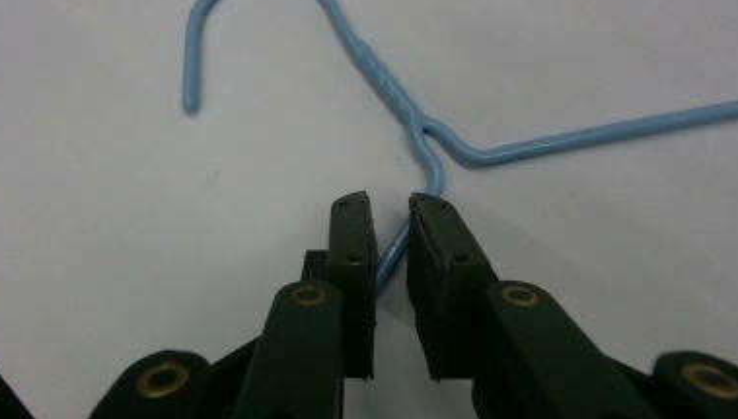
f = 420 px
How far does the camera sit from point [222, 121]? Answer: roughly 4.9 inches
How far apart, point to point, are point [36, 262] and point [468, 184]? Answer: roughly 4.8 inches
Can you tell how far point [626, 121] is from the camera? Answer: roughly 4.8 inches
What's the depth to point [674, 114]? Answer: roughly 4.8 inches
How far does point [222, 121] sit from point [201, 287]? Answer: roughly 1.9 inches
